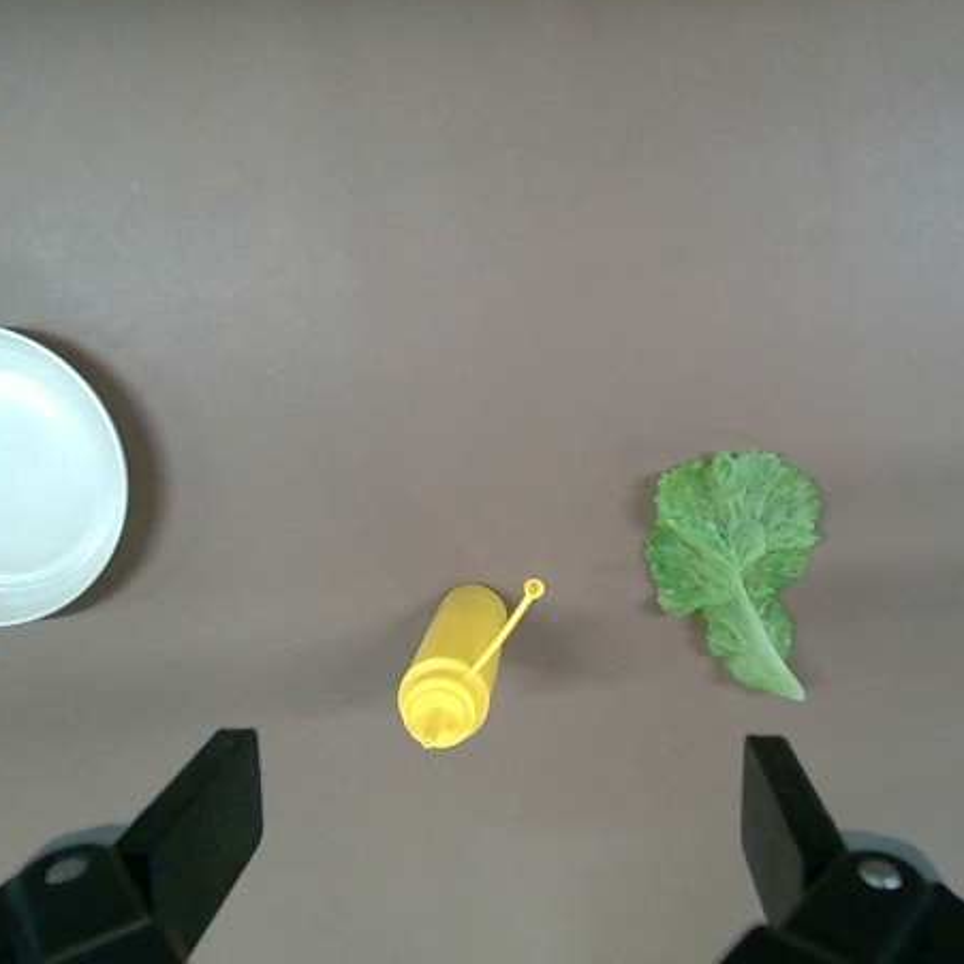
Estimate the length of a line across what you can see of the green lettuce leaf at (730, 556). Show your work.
Physical size ≈ 13.8 cm
Edge pixels: (721, 659), (740, 454)
Size in pixels = √((740 - 721)² + (659 - 454)²) = 206 px
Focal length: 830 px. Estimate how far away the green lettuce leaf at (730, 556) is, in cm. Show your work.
Distance = focal length · physical size / size in pixels = 830 · 13.8 / 206 = 55.6 cm
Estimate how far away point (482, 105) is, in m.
0.52
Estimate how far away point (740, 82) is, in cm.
51.8
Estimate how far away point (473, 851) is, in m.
0.59
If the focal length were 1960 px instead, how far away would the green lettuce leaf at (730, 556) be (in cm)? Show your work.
Distance = focal length · physical size / size in pixels = 1960 · 13.8 / 206 = 131.3 cm
